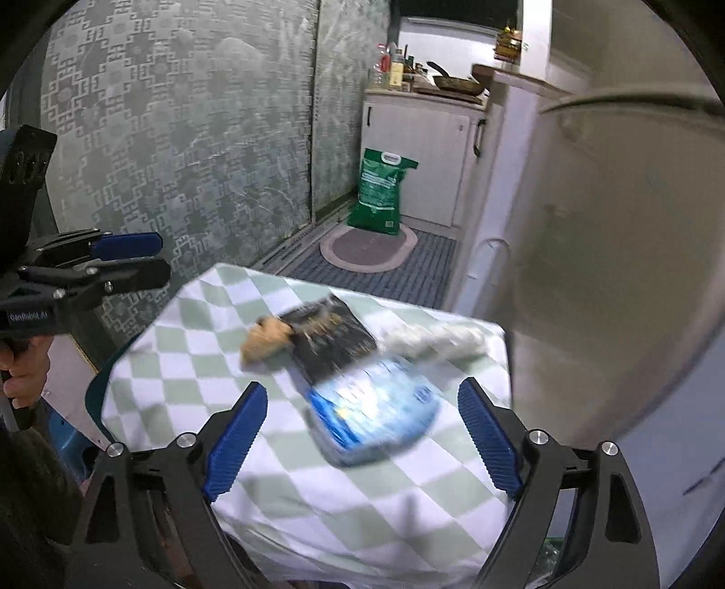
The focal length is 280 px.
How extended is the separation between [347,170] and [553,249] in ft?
4.534

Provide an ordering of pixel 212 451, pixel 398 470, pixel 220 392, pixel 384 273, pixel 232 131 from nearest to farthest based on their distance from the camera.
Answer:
1. pixel 212 451
2. pixel 398 470
3. pixel 220 392
4. pixel 232 131
5. pixel 384 273

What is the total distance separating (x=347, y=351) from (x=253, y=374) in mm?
77

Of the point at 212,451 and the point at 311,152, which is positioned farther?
the point at 311,152

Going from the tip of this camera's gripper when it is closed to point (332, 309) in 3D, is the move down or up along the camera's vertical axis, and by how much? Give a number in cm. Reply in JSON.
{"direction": "up", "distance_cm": 3.4}

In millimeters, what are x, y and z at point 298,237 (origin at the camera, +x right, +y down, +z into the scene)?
(-250, -272, 1062)

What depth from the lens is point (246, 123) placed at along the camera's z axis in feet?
1.947

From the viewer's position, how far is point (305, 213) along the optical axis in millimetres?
1062

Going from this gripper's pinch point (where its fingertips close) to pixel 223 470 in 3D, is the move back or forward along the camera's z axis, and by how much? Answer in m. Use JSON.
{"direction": "back", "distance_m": 0.061}

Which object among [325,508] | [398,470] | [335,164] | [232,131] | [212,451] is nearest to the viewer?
[212,451]

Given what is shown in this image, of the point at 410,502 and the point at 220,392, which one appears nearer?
the point at 410,502

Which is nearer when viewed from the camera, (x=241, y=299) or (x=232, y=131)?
(x=241, y=299)

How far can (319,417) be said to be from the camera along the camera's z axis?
15.8 centimetres

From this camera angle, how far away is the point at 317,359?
191mm

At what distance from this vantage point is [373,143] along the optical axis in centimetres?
123.3

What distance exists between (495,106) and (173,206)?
2.242 ft

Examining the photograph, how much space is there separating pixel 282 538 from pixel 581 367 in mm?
189

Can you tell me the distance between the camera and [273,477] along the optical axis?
0.131 m

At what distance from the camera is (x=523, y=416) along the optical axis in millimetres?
155

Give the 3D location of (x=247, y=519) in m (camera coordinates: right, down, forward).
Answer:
(-0.067, 0.125, 0.117)

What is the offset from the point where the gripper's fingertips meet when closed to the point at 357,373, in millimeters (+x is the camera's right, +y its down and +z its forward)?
(-4, 9, 56)

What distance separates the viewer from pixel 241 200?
711mm

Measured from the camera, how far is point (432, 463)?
146 millimetres

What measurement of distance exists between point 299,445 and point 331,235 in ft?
3.965

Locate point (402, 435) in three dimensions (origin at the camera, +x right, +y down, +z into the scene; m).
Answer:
(0.024, 0.075, 0.149)

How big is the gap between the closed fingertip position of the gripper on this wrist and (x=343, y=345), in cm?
7.0

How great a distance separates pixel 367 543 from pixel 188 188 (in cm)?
70.8
